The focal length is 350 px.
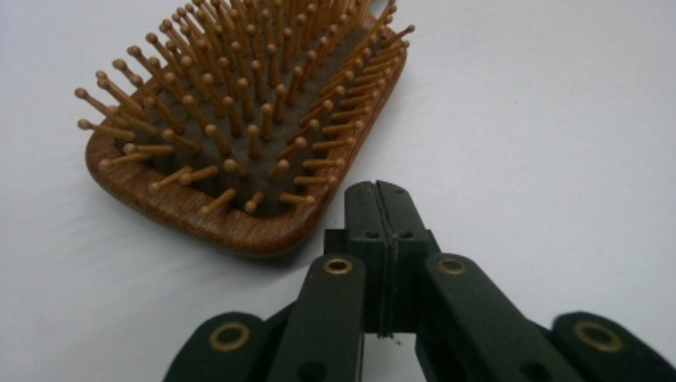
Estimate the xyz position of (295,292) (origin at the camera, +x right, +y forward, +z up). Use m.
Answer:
(-0.014, 0.111, -0.032)

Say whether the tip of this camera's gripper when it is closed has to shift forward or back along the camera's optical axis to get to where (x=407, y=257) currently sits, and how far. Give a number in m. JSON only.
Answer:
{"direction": "back", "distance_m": 0.039}

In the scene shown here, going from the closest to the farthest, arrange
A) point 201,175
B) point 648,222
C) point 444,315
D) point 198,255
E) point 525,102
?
point 444,315 < point 201,175 < point 198,255 < point 648,222 < point 525,102

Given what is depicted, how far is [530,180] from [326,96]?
96 millimetres

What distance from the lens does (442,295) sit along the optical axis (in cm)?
6.2

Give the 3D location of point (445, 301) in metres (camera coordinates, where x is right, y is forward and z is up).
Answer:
(0.019, 0.060, -0.019)

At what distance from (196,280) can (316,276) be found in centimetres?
6.1

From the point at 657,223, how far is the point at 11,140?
0.256 m

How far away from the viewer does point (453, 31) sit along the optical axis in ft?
0.642

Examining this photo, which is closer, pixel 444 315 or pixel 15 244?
pixel 444 315

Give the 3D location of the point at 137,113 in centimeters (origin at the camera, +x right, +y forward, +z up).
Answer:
(-5.5, 9.5, 2.1)

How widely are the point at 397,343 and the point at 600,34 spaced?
23.1 cm

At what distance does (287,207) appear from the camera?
0.308 ft

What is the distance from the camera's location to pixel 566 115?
17.0cm

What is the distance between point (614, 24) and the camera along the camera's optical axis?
22.0 cm

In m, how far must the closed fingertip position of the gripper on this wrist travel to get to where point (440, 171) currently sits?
0.047

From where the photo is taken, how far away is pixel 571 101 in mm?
177

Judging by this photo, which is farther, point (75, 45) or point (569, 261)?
point (75, 45)

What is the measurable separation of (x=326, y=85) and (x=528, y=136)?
102 mm

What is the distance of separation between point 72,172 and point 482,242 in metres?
0.152

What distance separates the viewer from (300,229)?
93 mm

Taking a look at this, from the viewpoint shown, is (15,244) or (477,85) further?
(477,85)

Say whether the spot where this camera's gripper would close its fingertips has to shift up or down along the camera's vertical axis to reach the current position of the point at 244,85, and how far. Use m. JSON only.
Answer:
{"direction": "up", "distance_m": 0.036}

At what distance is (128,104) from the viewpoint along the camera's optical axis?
92mm

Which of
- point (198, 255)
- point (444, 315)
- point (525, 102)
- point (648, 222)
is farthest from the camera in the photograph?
point (525, 102)

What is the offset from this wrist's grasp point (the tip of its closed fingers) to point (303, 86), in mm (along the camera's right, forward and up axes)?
(-21, 1, 42)

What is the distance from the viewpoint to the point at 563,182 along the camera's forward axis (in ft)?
0.485
